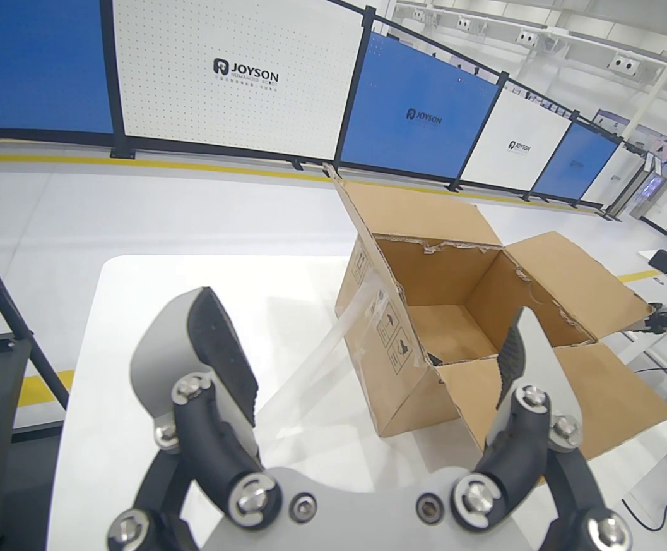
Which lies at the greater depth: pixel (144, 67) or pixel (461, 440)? pixel (144, 67)
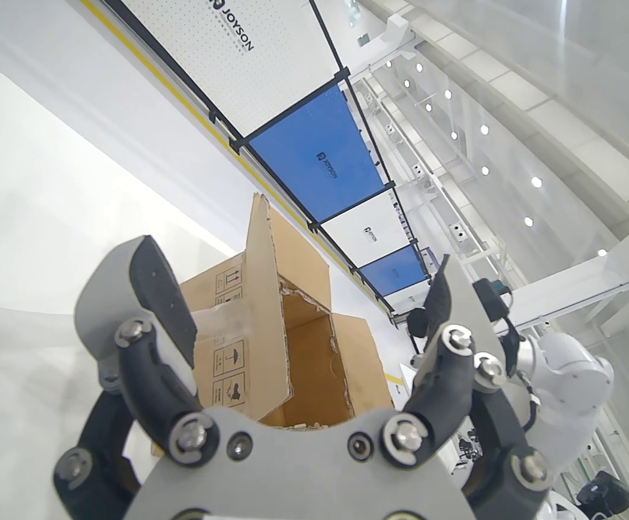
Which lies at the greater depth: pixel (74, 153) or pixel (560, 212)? pixel (560, 212)
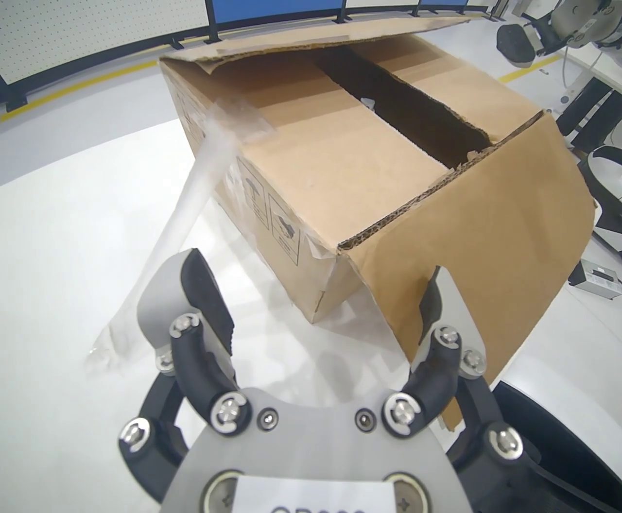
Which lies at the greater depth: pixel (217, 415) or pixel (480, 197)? pixel (480, 197)
